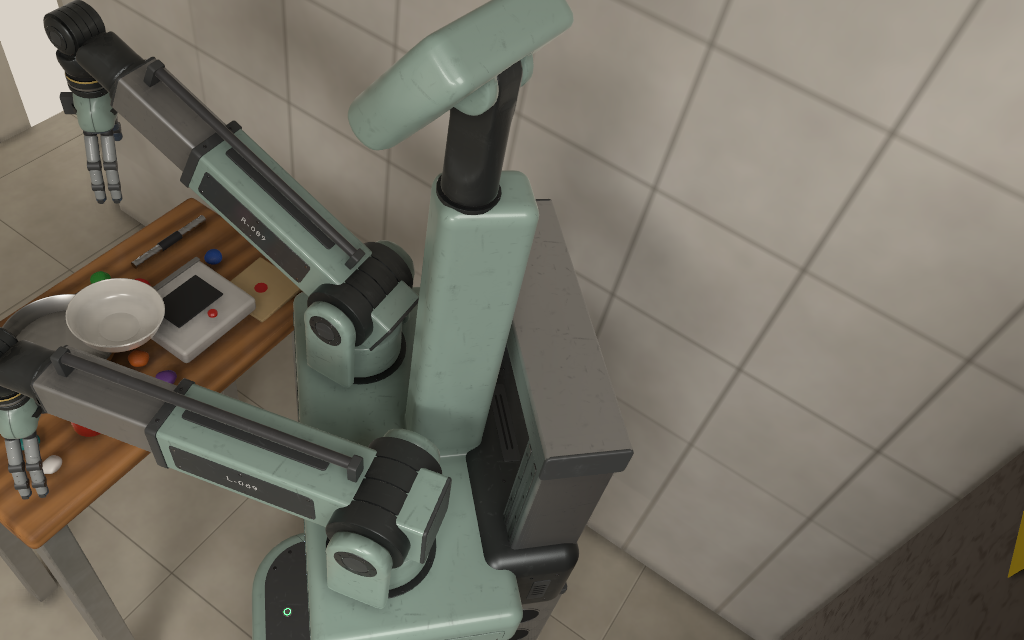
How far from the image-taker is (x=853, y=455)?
1.635 m

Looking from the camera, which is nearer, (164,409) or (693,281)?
(164,409)

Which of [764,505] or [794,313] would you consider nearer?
[794,313]

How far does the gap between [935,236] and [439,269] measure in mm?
815

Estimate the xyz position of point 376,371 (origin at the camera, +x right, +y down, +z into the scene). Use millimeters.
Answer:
(-211, 80, 1285)

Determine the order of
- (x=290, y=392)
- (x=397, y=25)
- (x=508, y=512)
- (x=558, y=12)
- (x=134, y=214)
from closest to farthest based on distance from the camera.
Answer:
(x=558, y=12)
(x=508, y=512)
(x=397, y=25)
(x=290, y=392)
(x=134, y=214)

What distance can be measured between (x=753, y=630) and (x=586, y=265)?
1.185 metres

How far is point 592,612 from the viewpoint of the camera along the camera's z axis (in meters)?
2.226

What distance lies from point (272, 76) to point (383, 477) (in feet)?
4.184

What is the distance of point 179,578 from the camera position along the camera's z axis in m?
2.107

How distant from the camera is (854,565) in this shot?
1.835m

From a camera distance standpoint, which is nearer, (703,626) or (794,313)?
(794,313)

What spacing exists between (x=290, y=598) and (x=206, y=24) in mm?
1351

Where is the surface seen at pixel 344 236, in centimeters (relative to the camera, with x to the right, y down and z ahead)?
(-24.4, -12.2, 120.0)

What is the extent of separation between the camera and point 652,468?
2.036m

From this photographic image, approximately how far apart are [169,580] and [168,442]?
1.293 metres

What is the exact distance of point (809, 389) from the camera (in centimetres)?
159.4

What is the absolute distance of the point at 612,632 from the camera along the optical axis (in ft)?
7.219

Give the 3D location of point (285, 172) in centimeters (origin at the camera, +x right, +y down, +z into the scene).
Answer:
(-32.7, -21.3, 118.9)

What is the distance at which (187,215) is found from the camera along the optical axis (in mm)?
1747

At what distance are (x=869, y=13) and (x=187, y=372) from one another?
1258mm

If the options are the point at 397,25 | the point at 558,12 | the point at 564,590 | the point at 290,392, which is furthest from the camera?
the point at 290,392

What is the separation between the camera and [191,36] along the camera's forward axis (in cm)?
201.3
